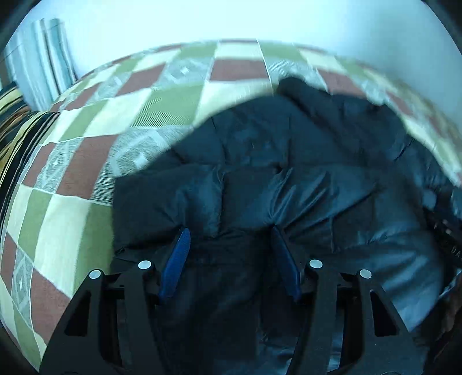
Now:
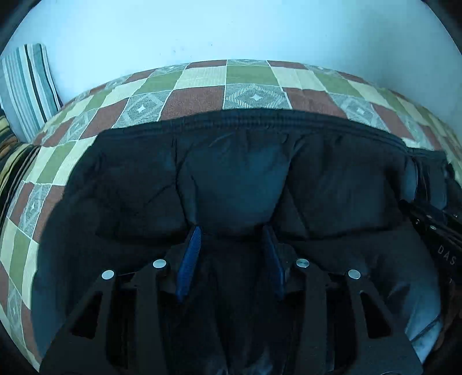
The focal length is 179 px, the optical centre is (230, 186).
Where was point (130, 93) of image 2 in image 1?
[166, 59]
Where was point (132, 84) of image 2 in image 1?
[165, 52]
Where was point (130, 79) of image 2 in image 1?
[160, 49]
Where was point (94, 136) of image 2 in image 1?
[133, 93]
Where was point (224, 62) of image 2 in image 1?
[255, 41]
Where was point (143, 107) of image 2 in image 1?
[186, 69]
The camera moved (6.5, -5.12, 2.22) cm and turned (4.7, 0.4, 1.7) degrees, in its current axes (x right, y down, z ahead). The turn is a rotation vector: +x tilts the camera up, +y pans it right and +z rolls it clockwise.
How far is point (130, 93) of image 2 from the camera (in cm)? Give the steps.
In image 1: (166, 59)
Lens distortion: too large to triangulate
Estimated depth ≈ 31.2 cm
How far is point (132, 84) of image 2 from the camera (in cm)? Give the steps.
In image 1: (165, 52)
Lens distortion: too large to triangulate
Estimated depth ≈ 34.4 cm
